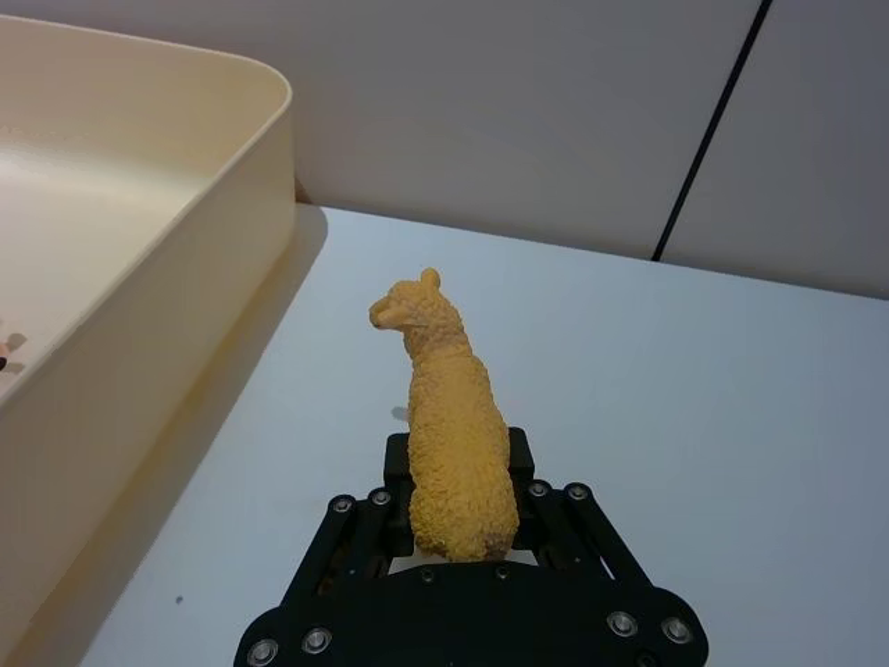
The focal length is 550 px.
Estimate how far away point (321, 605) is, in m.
0.11
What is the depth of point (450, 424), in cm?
15.5
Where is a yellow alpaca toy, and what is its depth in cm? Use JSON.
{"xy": [464, 517], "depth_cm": 14.1}
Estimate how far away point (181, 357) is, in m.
0.20
